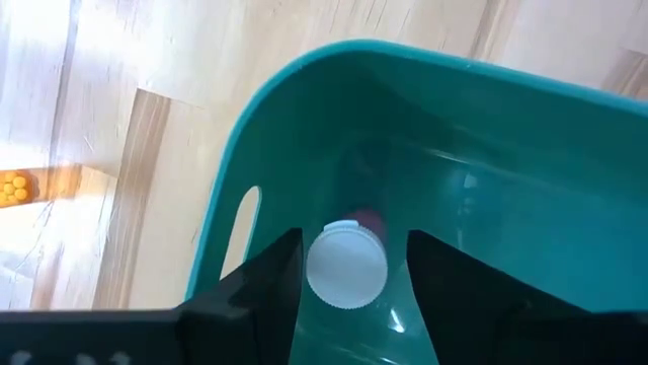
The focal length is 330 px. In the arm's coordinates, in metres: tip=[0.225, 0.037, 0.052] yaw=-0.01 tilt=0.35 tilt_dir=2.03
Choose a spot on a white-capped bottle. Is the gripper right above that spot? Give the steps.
White-capped bottle: at (345, 266)
Going straight down, the gripper lands at: (357, 242)
Gap right in the image ≈ -0.003 m
Gap up in the image ≈ -0.006 m
Image right, in the arm's axes = (cos(yaw), sin(yaw)) = (cos(-0.01), sin(-0.01)) = (1.000, -0.010)
Image up, in the arm's axes = (-sin(yaw), cos(yaw)) = (0.010, 1.000)
Move = gap right · image right + gap up · image up = -0.003 · (1.000, -0.010) + (-0.006) · (0.010, 1.000) = (-0.003, -0.006) m
Target = tip + move = (0.225, 0.037) + (-0.003, -0.006) = (0.222, 0.031) m
Length of the move = √((-0.003)² + (-0.006)²) = 0.007 m
Lined up (within 0.02 m)? 0.007 < 0.02, so yes
